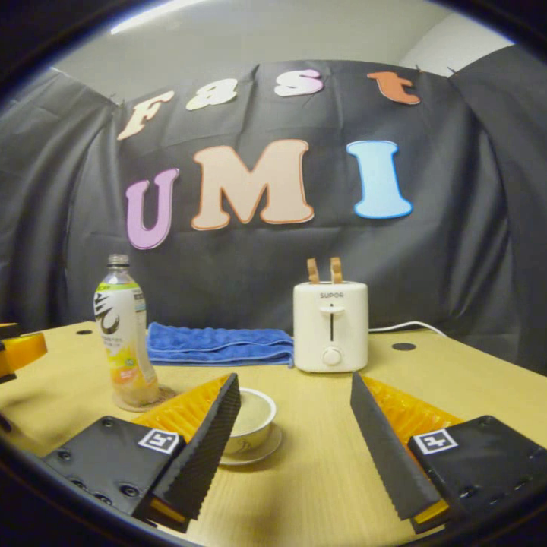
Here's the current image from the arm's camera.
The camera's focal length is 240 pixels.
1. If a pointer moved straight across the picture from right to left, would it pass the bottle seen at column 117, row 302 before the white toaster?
No
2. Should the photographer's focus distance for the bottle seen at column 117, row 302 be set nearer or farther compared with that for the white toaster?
Nearer
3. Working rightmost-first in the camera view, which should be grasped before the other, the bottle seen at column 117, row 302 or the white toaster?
The white toaster
